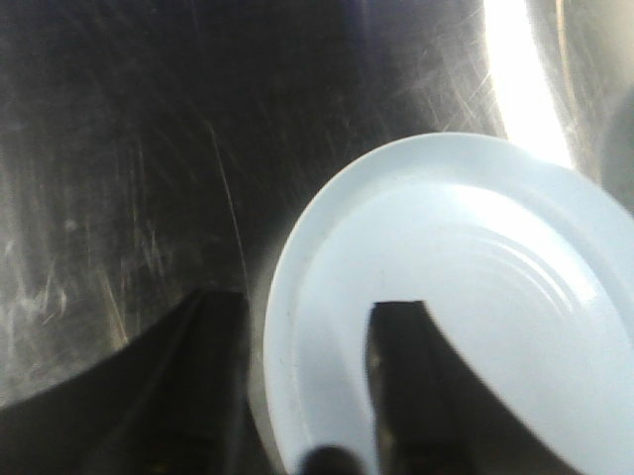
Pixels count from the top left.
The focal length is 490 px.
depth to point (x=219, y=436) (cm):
7.3
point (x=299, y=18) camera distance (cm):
23.3
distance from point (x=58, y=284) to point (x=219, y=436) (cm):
13.8
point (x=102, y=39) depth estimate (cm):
21.0
